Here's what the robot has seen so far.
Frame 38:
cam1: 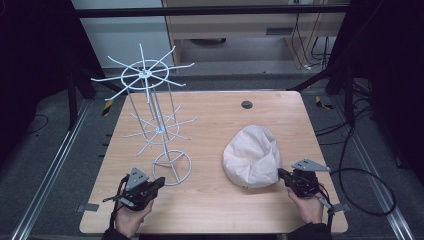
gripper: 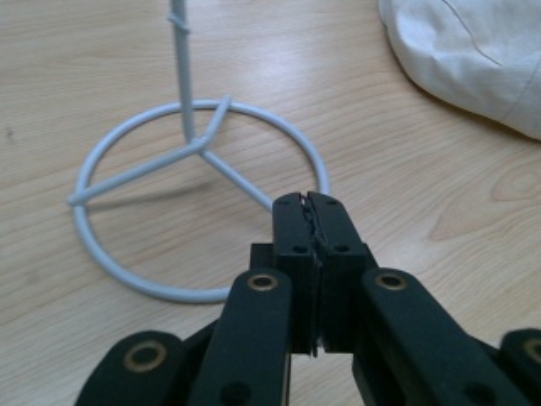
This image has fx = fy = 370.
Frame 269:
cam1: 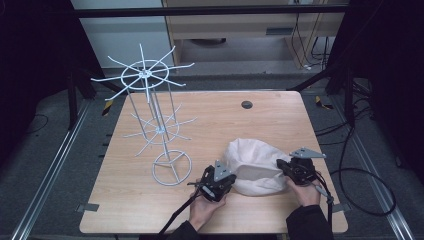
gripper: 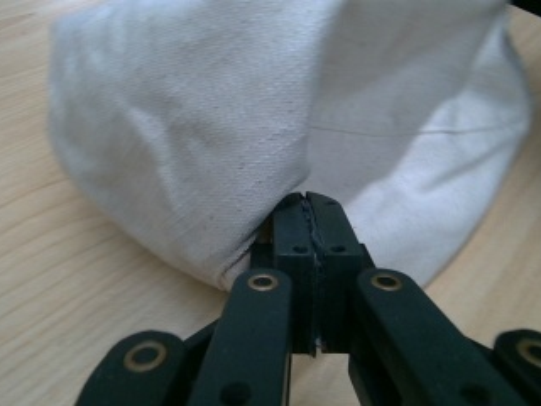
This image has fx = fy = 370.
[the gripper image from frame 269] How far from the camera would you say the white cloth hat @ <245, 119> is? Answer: Roughly 8.8cm.
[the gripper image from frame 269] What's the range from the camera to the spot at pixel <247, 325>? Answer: It's 6.0cm away.
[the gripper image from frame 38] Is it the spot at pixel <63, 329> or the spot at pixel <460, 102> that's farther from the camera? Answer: The spot at pixel <460, 102>.
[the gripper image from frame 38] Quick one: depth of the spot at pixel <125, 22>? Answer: It's roughly 29.7cm from the lens.
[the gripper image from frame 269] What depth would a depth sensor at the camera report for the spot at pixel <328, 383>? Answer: I'd say 13.3cm.
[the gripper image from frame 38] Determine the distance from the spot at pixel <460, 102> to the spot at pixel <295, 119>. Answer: Roughly 12.0cm.
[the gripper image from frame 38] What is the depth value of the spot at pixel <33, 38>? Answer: 27.3cm.
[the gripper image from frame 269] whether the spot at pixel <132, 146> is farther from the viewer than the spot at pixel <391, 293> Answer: yes
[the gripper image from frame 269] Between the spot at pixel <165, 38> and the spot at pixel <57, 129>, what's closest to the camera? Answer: The spot at pixel <165, 38> is nearer.
